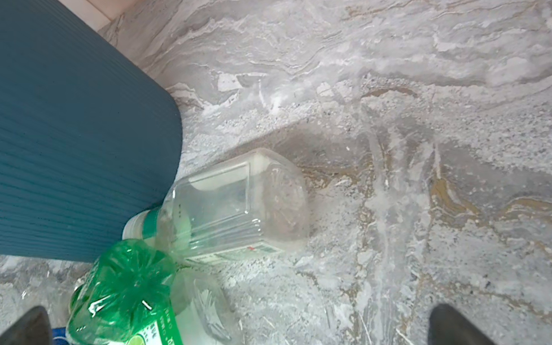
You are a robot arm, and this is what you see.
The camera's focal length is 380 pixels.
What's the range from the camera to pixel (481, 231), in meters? roughly 0.234 m
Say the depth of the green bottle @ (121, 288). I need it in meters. roughly 0.245 m
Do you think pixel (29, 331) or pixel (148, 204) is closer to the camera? pixel (29, 331)
